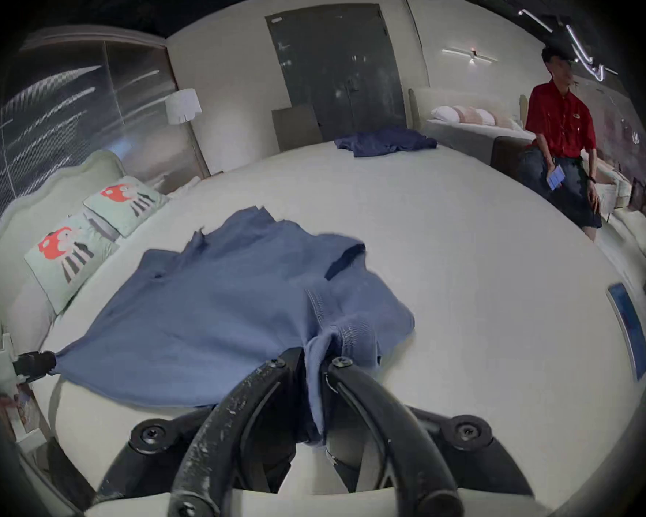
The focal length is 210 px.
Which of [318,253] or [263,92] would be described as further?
[263,92]

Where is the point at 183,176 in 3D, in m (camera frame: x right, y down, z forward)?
(-1.579, -0.963, 1.908)

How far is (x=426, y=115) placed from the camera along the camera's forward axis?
2002 millimetres

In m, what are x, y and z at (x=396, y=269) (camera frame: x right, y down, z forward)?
(0.077, 0.011, 0.209)

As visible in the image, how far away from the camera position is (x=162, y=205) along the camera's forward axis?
94.5 cm

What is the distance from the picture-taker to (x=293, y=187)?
1.611ft

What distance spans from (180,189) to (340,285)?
1.307 metres

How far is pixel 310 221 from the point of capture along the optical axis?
1.074 feet

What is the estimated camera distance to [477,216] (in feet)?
0.852

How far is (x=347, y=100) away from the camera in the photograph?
2.122 m

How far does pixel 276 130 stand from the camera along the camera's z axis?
61.10 inches

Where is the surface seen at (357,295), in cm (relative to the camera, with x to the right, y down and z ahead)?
(3.1, 3.3, 18.2)

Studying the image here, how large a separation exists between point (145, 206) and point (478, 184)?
1.379 meters

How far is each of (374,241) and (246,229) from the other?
0.677ft

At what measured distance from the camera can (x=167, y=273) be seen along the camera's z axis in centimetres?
29.6

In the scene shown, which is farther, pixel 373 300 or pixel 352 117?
pixel 352 117

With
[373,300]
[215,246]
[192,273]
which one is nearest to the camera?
[373,300]

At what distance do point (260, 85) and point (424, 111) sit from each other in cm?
203.1

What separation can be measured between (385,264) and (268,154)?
8.808ft

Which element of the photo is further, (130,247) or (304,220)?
(130,247)

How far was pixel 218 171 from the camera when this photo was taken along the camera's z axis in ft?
7.928

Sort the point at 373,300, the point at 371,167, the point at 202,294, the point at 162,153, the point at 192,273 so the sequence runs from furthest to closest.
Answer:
the point at 162,153
the point at 371,167
the point at 192,273
the point at 202,294
the point at 373,300

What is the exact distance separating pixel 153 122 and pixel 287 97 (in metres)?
1.589
